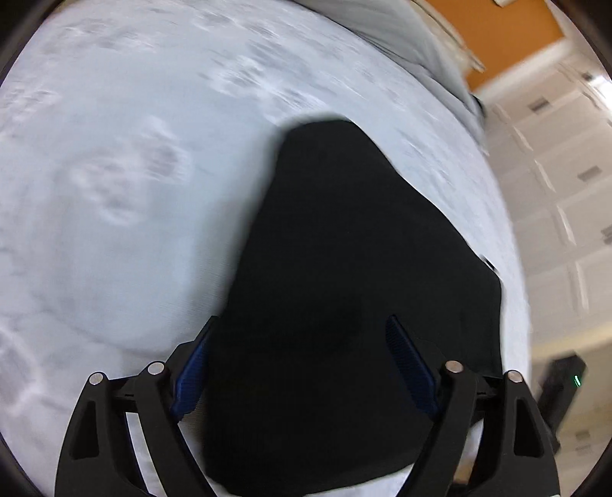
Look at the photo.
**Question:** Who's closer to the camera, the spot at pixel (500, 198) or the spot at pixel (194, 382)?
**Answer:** The spot at pixel (194, 382).

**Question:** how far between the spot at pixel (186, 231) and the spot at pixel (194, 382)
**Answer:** Around 70 millimeters.

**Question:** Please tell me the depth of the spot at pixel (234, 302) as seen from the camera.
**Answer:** Around 108 millimeters.

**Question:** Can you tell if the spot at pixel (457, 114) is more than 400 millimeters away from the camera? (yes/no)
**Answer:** Yes.

